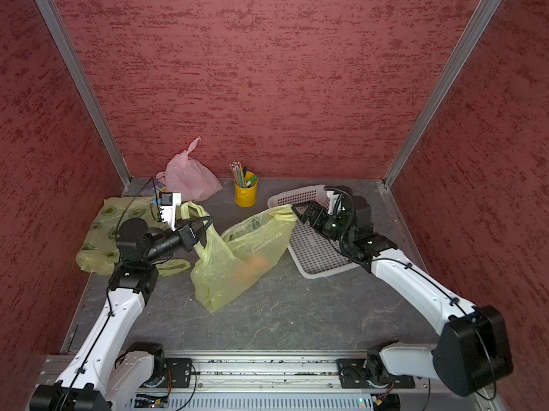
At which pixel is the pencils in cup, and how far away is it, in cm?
(242, 177), 105.8 cm
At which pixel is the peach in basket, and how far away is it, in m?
(242, 273), 0.771 m
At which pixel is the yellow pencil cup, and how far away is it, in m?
(243, 196), 1.078 m
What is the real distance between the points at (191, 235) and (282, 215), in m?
0.27
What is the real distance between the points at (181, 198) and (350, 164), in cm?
83.8
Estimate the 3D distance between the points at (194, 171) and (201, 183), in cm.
5.8
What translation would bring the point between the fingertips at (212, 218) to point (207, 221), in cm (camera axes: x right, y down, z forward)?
-1.1, 0.5, -0.6
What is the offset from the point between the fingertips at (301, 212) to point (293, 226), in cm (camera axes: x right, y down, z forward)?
-2.0, 4.3, 2.5
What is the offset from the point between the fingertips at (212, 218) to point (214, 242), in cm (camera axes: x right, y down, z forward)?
0.6, 6.1, 0.7
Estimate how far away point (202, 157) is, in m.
1.18
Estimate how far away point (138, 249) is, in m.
0.55
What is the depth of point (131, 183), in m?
1.27
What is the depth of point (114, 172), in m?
1.17
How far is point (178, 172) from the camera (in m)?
1.09
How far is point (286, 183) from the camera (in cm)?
122.9
